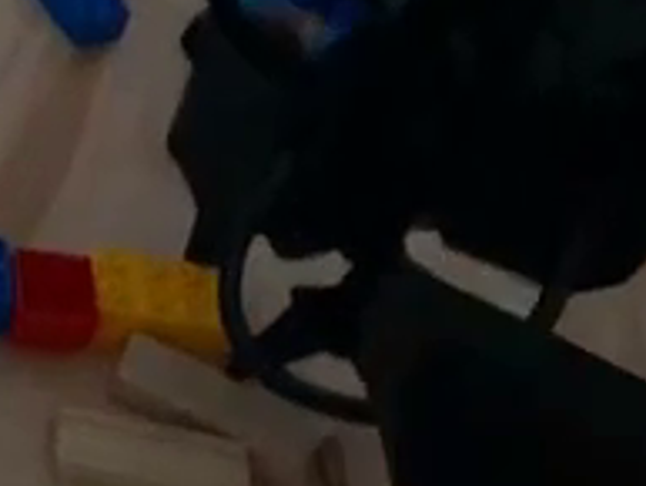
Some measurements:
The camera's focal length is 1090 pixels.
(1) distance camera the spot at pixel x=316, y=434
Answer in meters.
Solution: I'd estimate 0.452 meters.
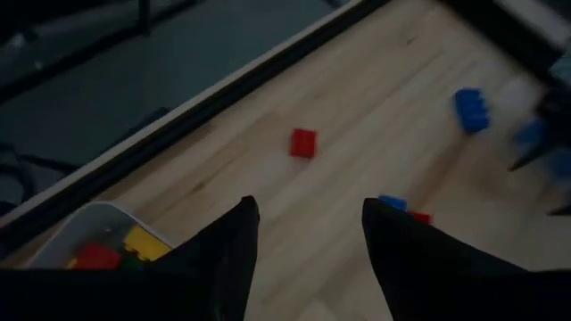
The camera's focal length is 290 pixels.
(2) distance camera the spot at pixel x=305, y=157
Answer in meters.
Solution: I'd estimate 0.386 meters.
